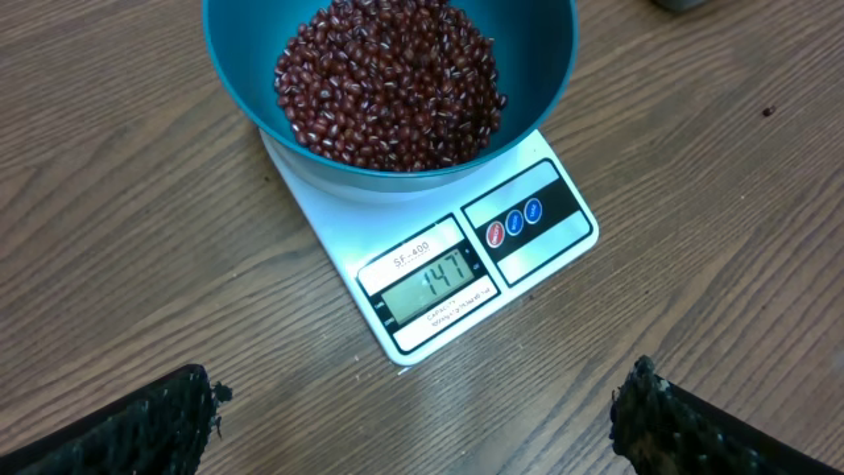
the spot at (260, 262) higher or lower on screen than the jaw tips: higher
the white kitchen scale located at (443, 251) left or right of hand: right
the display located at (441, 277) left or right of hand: right
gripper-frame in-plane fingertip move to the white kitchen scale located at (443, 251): 1.2 cm to the right, 4.4 cm down
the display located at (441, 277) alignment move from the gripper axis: 1.0 cm to the right, 5.6 cm down
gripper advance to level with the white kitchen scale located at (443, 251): 15.0 cm
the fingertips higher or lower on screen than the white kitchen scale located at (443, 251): lower
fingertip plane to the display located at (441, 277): 14.1 cm
